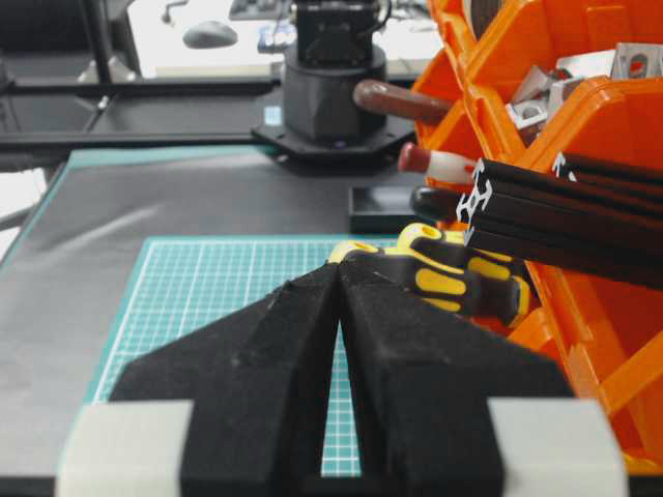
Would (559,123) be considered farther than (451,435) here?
Yes

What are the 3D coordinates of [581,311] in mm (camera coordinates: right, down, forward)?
(71, 15, 189)

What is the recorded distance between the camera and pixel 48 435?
0.46 m

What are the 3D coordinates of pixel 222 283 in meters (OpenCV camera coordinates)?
(-0.090, 0.021, 0.578)

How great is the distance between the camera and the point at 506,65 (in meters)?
0.31

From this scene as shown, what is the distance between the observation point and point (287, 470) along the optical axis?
80mm

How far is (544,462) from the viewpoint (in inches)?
2.56

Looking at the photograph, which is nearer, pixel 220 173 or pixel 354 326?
pixel 354 326

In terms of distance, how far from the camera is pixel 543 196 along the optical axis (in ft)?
0.60

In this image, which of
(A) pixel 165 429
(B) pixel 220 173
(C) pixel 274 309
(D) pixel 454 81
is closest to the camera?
(A) pixel 165 429

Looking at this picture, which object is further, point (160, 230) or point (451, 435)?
point (160, 230)

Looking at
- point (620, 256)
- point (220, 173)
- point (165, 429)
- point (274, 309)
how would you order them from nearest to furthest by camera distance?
point (165, 429)
point (274, 309)
point (620, 256)
point (220, 173)

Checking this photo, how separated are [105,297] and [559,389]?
1.761 ft

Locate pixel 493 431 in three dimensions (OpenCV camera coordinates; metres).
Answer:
(0.017, 0.018, 0.070)

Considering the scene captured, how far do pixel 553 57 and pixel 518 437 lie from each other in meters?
0.27

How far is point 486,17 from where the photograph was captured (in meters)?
0.36

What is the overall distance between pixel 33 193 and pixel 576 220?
0.64m

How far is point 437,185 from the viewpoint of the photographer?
1.415 feet

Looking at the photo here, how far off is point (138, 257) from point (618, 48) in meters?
0.46

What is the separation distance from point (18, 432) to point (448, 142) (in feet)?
1.16

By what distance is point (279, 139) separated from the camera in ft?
2.43

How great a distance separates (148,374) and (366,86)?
422 mm

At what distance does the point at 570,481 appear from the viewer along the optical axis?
64 mm
